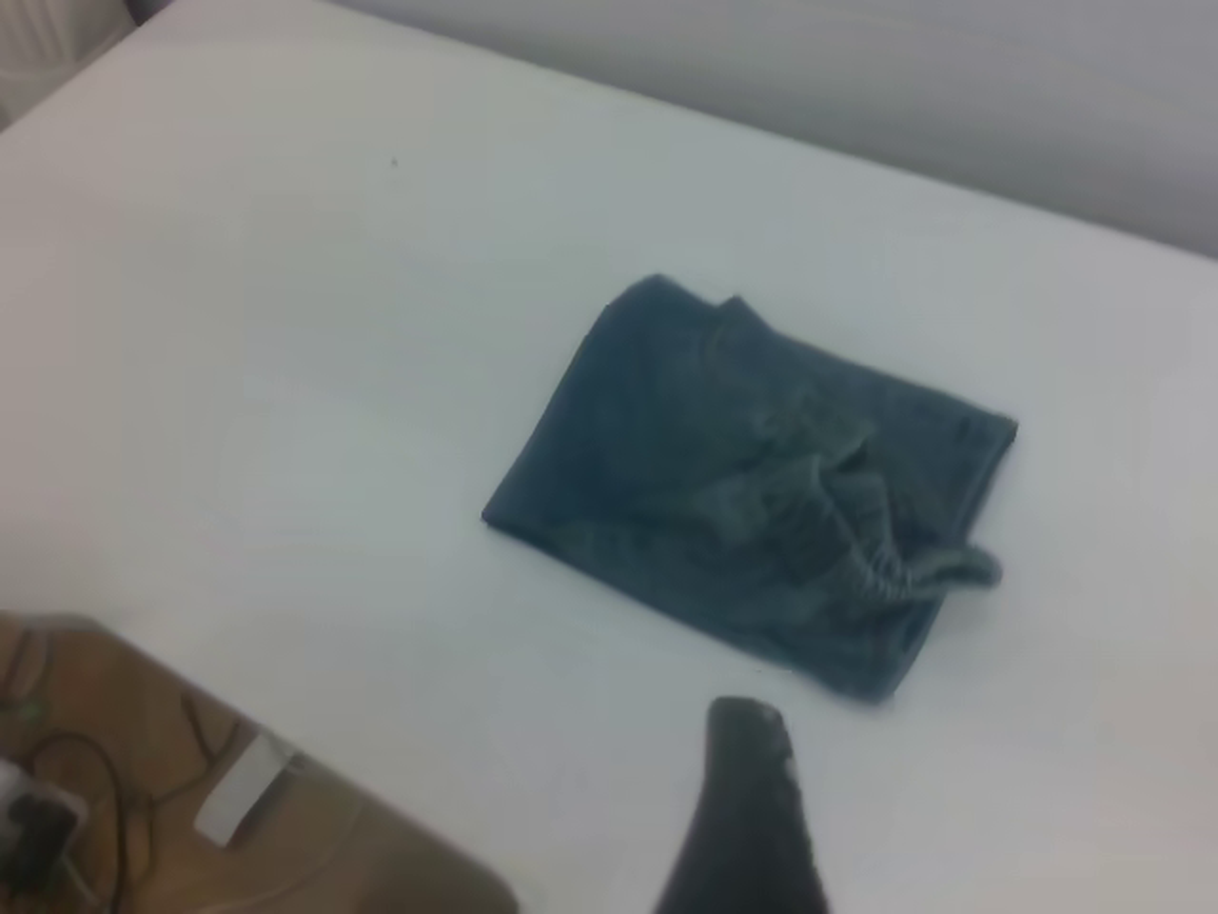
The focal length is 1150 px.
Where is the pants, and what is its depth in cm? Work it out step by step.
Position in the image: (741, 475)
Edges: (557, 390), (992, 586)
Span in pixels = √((992 - 557)² + (586 - 390)²) = 477 px
Actual span ≈ 29.1 cm
Distance = focal length × actual span / span in pixels = 1150 × 29.1 / 477 = 70.2 cm
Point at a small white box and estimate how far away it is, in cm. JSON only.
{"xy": [242, 787], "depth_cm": 162.5}
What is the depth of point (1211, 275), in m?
0.77
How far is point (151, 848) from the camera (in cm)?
159.5
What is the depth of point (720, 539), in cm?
68.3
